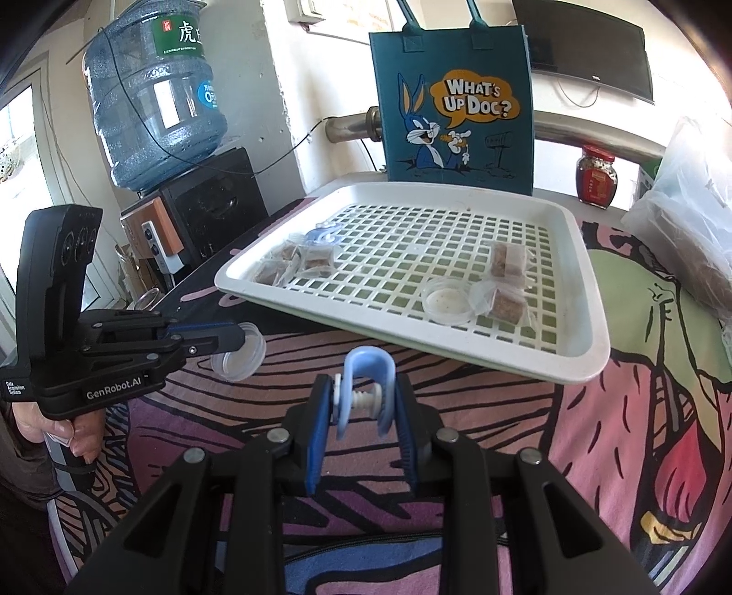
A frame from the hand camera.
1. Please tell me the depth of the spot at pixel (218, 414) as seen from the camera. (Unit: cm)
16.7cm
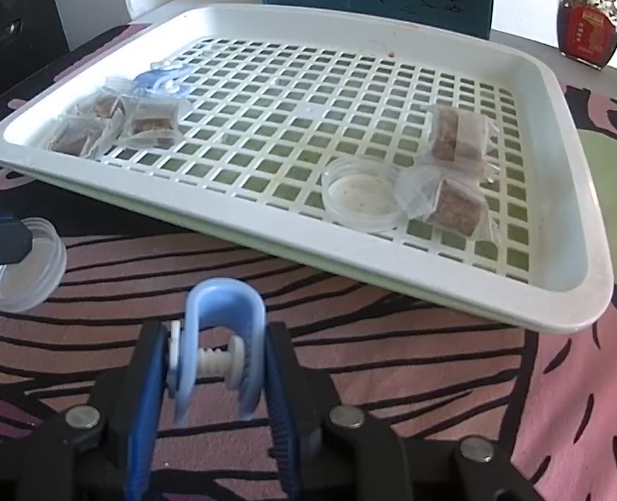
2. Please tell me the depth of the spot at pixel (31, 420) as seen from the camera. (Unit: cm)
12.8cm
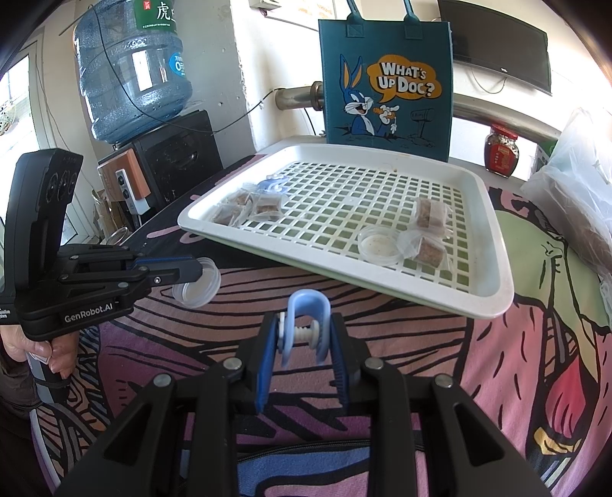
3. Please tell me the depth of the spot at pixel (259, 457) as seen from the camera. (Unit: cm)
9.4cm
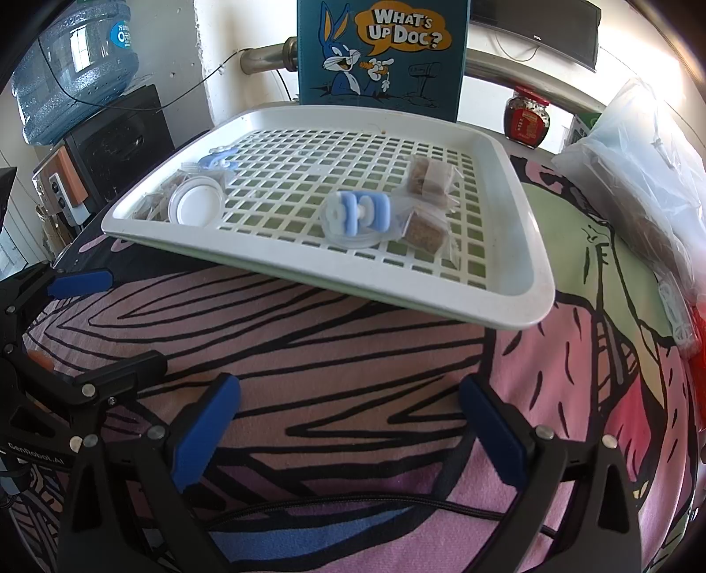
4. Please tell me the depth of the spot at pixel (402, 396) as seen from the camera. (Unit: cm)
11.2cm
